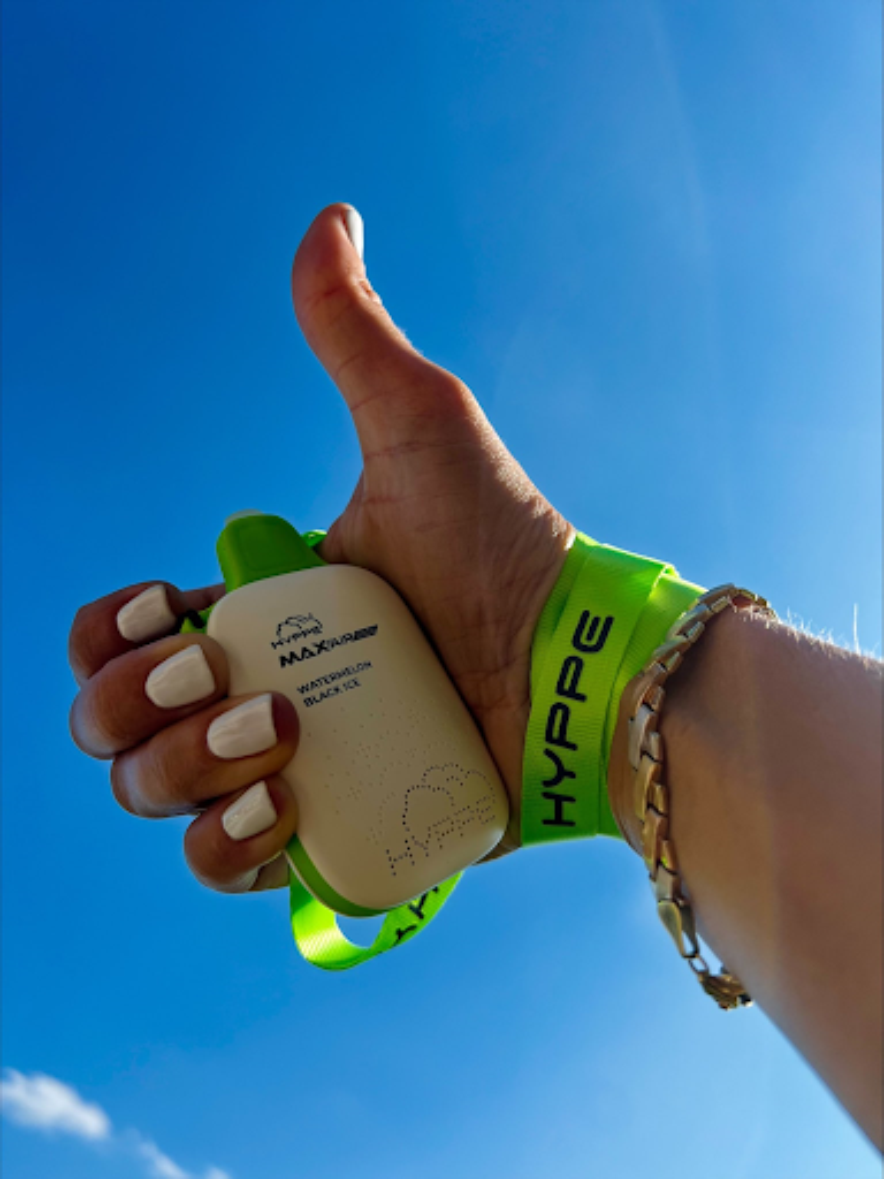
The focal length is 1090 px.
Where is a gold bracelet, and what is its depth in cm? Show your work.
Position in the image: (657, 793)
Edge pixels: (671, 627), (726, 1009)
Apparent span = √((726 − 671)² + (1009 − 627)²) = 386 px
True span ≈ 7.3 cm
Distance from the camera = focal length × true span ÷ apparent span = 1090 × 7.3 ÷ 386 = 20.6 cm
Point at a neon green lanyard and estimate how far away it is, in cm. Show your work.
Position in the image: (590, 682)
Edge pixels: (544, 841), (625, 551)
Apparent span = √((625 − 544)² + (841 − 551)²) = 301 px
True span ≈ 6.4 cm
Distance from the camera = focal length × true span ÷ apparent span = 1090 × 6.4 ÷ 301 = 23.2 cm
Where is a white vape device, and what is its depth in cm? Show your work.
Position in the image: (355, 724)
Edge pixels: (254, 512), (433, 885)
Apparent span = √((433 − 254)² + (885 − 512)²) = 414 px
True span ≈ 8.8 cm
Distance from the camera = focal length × true span ÷ apparent span = 1090 × 8.8 ÷ 414 = 23.2 cm
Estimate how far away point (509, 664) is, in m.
0.250
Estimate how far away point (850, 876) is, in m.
0.170
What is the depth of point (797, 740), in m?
0.187
